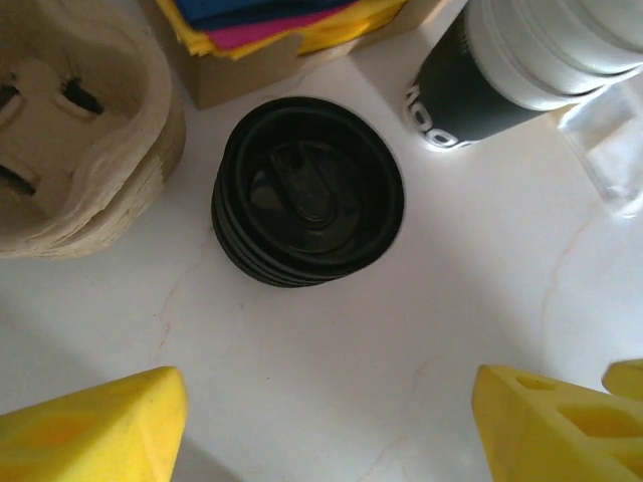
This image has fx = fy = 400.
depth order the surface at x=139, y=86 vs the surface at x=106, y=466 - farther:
The surface at x=139, y=86
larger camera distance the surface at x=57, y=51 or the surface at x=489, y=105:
The surface at x=489, y=105
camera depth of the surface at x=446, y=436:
266 mm
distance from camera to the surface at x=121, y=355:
217 mm
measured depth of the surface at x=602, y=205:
337 mm
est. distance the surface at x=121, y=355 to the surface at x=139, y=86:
144 mm
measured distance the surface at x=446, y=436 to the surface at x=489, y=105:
213 mm
